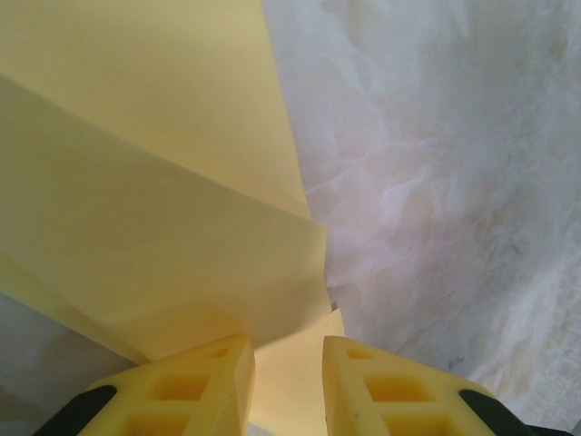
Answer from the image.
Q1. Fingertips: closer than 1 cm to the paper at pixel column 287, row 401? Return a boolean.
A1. False

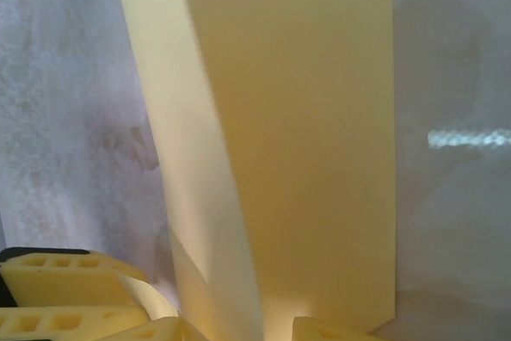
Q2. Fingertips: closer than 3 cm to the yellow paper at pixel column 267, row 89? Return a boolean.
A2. False

